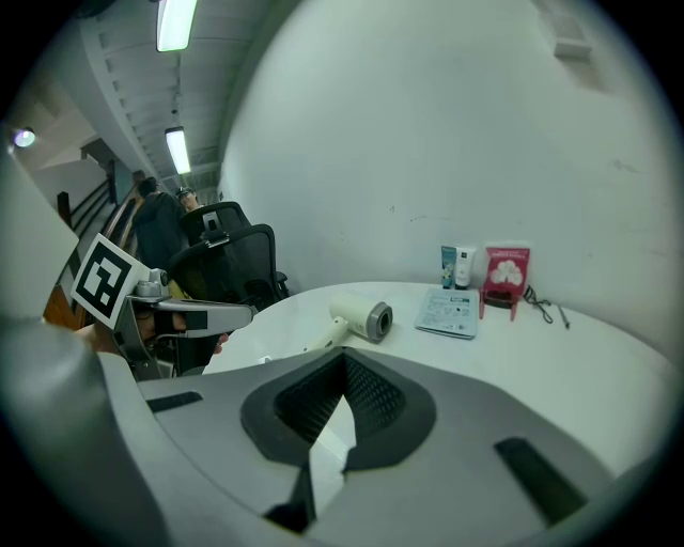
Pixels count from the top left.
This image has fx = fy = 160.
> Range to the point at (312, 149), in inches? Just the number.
21.6
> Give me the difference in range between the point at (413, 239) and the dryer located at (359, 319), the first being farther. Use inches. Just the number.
6.0
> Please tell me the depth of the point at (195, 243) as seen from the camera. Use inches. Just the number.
21.4
